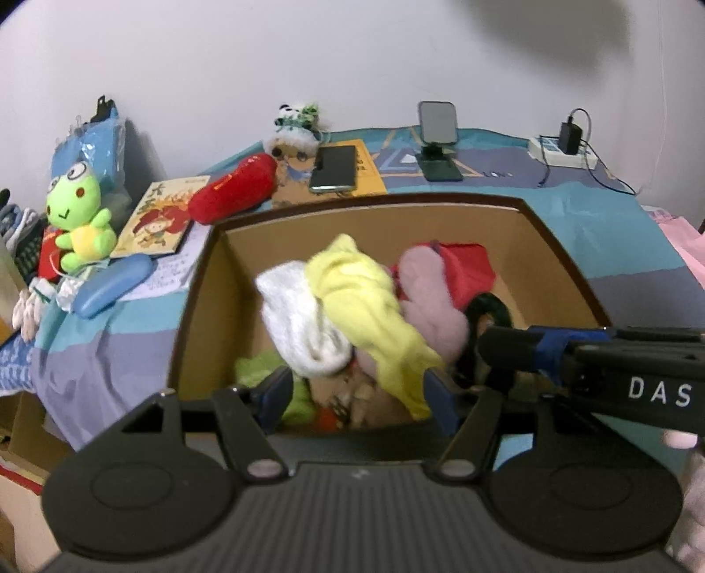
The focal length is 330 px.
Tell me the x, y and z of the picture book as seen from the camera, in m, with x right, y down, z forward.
(-0.347, -0.132, 0.485)
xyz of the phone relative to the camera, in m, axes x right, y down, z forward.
(-0.048, -0.215, 0.539)
